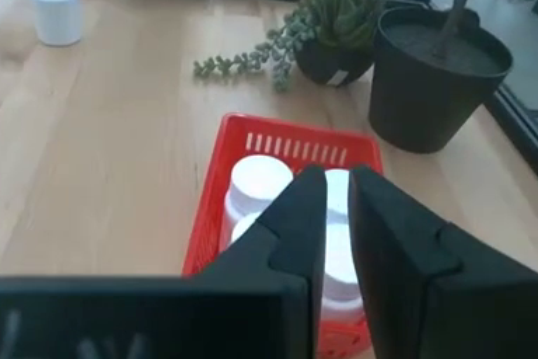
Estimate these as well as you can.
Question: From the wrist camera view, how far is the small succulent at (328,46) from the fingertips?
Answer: approx 34 centimetres

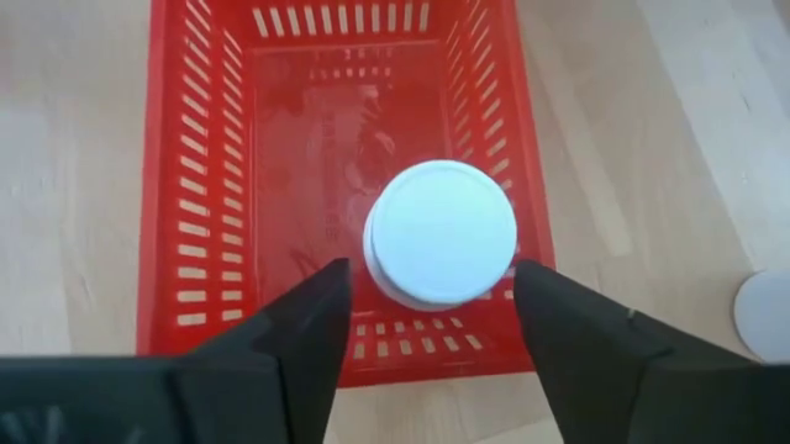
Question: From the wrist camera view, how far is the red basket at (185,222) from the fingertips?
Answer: approx 8 centimetres

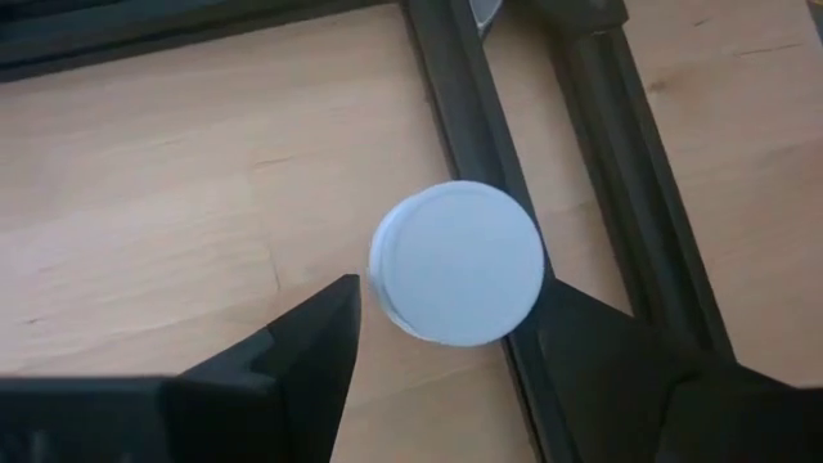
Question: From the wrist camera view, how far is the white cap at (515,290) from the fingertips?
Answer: approx 2 centimetres

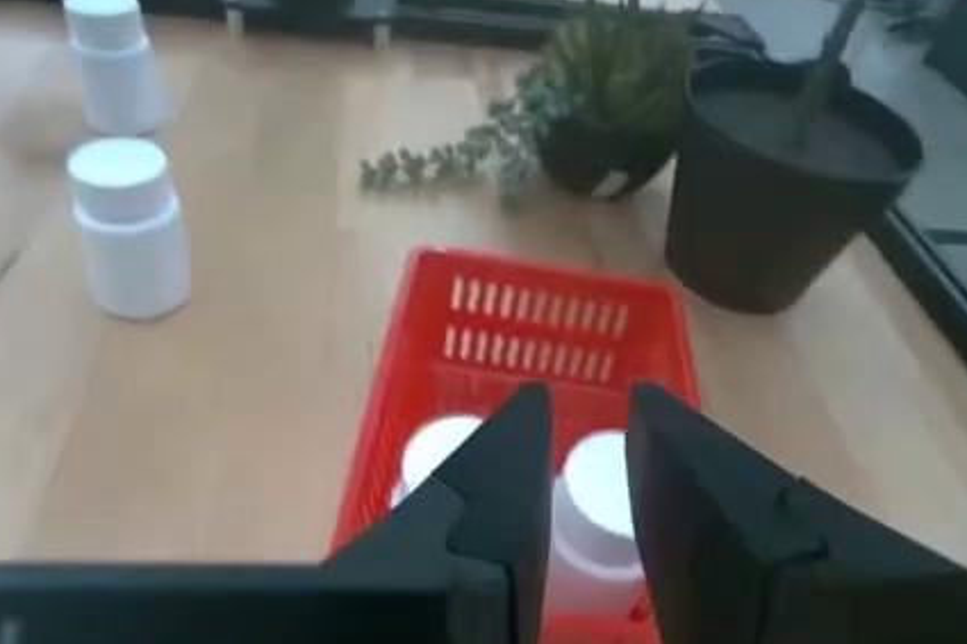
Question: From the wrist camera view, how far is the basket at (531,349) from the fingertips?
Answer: approx 22 centimetres

